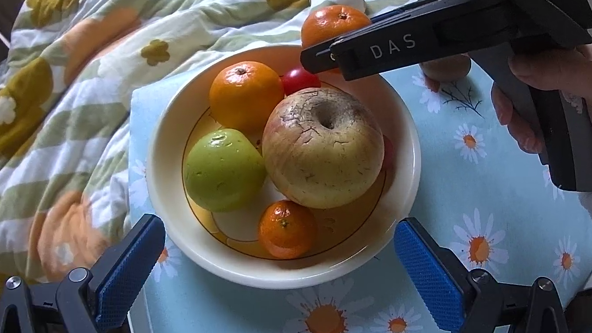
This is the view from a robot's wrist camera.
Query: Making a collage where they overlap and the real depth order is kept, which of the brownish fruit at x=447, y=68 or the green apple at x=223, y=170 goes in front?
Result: the green apple
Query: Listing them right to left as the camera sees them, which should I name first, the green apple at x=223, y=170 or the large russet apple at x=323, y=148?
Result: the large russet apple
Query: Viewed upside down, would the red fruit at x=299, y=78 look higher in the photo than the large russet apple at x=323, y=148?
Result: no
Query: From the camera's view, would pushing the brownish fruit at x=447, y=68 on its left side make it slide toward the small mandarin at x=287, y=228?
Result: no
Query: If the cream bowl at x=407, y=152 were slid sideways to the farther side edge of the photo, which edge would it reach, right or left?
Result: left
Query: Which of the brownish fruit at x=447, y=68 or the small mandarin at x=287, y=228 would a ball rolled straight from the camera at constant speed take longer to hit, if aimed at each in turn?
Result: the brownish fruit
